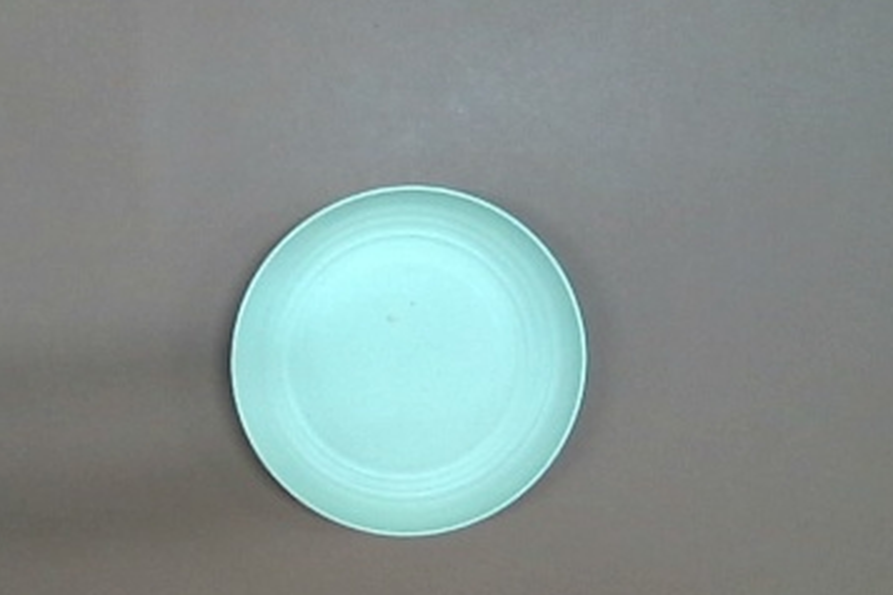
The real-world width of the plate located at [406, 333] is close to 223 mm.
